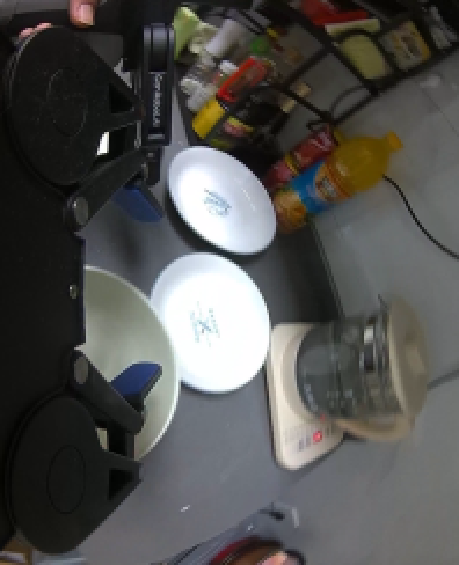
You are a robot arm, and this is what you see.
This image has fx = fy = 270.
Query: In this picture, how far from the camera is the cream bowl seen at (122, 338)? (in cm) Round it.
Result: Close to 22 centimetres.
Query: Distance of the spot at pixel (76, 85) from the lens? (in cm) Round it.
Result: 4 centimetres from the camera.
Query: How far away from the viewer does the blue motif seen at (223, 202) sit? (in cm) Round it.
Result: 43 centimetres, roughly.
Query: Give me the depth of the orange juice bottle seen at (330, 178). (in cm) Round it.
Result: The depth is 37 centimetres.
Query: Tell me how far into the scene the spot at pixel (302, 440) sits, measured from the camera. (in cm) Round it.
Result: About 33 centimetres.
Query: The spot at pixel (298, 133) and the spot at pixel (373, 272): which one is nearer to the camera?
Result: the spot at pixel (373, 272)
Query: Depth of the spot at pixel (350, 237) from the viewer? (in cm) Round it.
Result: 44 centimetres, roughly.
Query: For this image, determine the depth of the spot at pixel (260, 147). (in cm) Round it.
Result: Depth: 46 centimetres.
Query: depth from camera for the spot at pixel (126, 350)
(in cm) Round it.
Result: 22 centimetres or so.
